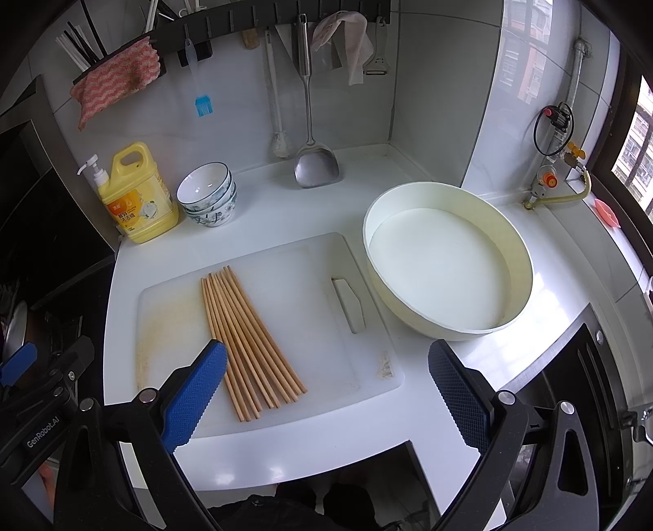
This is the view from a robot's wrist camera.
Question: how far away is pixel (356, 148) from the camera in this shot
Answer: 56.4 centimeters

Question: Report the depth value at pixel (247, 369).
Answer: 30.3 centimeters

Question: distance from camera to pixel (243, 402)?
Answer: 27.7 centimeters

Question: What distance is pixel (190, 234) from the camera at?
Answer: 46.8 centimeters

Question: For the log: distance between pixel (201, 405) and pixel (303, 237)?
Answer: 38.6 centimeters

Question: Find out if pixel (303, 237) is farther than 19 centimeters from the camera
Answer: yes

